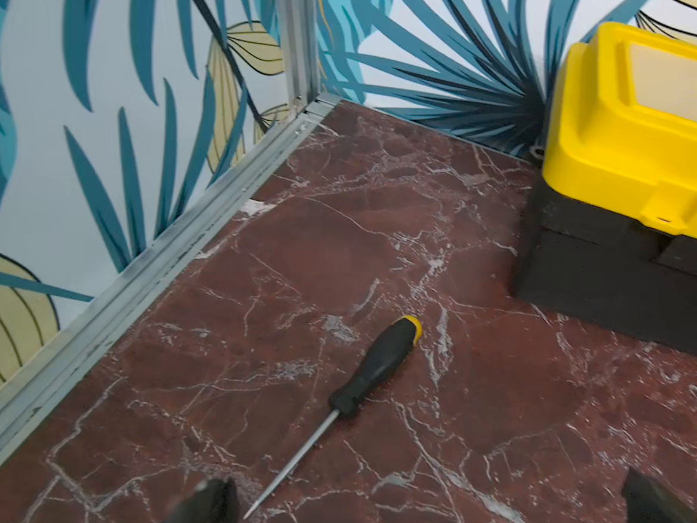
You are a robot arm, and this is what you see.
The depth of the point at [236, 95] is 0.49 m.
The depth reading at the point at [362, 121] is 0.51 m.
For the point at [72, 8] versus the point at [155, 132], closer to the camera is the point at [72, 8].
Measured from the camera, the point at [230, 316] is 0.34 m away.
